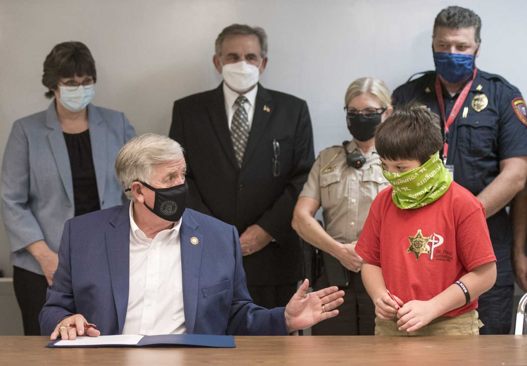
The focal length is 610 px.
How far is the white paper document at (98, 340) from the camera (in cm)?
206.8
